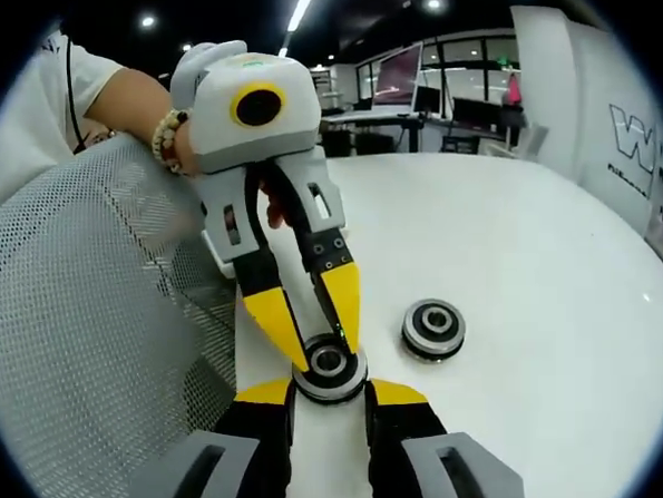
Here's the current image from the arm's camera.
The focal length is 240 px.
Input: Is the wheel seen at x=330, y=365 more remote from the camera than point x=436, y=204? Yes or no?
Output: no
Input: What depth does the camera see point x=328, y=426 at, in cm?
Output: 10.4 centimetres
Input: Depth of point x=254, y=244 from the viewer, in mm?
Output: 120 millimetres
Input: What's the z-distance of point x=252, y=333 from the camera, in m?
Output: 0.160 metres
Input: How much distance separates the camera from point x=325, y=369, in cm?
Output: 11.7 centimetres
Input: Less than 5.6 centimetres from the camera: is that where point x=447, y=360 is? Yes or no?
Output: no
